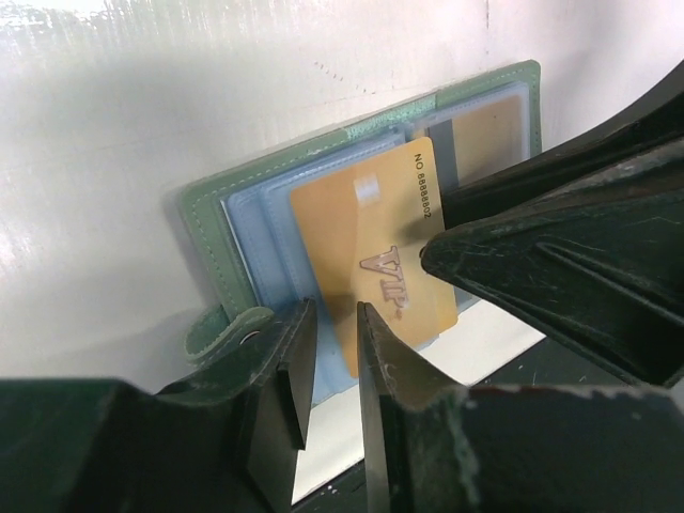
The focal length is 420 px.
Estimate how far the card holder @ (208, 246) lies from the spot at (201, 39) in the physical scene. 2.3 inches
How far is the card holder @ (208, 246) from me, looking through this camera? 5.1 inches
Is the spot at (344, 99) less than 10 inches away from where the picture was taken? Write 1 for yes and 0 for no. 1
